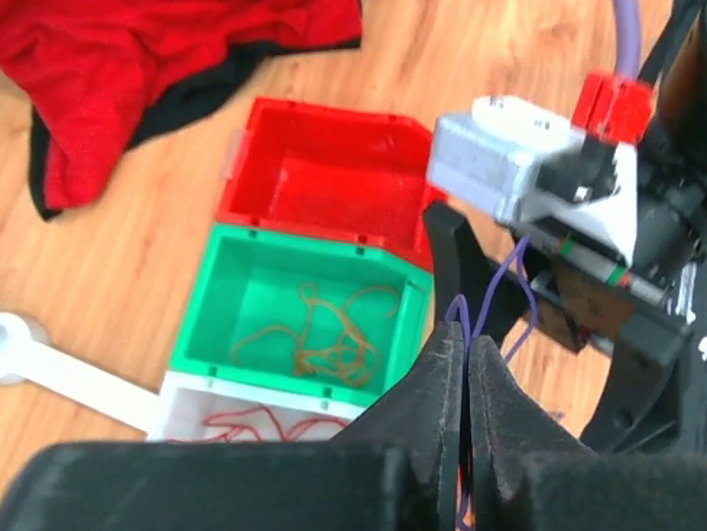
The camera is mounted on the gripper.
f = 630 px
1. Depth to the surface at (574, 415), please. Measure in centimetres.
The camera is 50.9 centimeters from the surface at (574, 415).
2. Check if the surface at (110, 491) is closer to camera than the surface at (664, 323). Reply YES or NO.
YES
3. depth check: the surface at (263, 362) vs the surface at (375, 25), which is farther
The surface at (375, 25) is further away.
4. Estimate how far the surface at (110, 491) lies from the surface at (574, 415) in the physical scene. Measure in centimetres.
That's roughly 52.7 centimeters.
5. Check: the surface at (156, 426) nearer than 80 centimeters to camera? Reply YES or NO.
YES
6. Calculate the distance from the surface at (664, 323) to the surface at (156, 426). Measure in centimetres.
Estimated: 39.3 centimeters.
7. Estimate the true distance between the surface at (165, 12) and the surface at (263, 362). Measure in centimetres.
That's roughly 35.1 centimeters.
